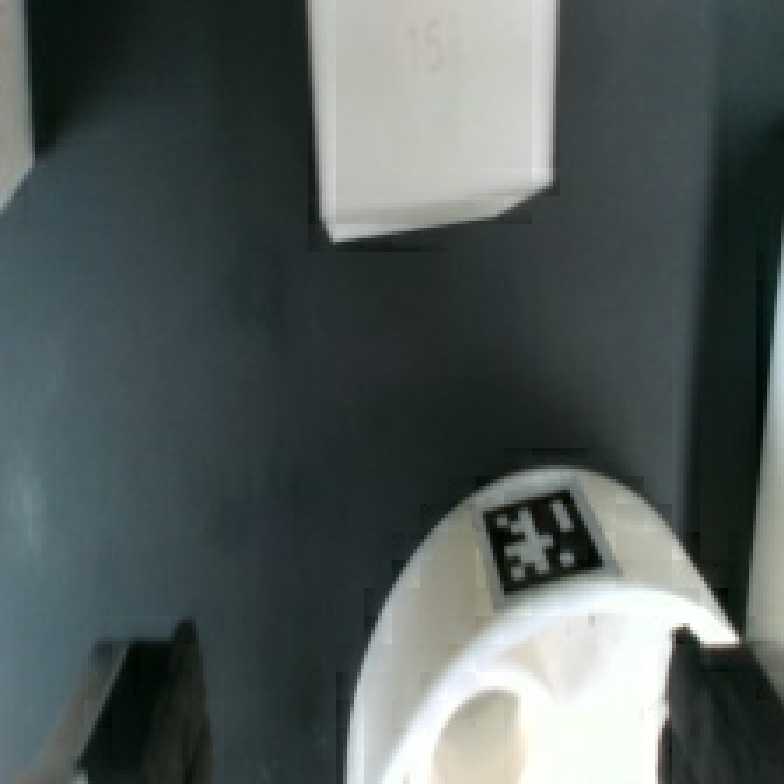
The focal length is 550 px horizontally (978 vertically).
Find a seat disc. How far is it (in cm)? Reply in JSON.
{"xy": [526, 614], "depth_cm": 10.5}
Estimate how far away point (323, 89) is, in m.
0.082
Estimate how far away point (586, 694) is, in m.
0.134
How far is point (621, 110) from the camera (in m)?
0.119
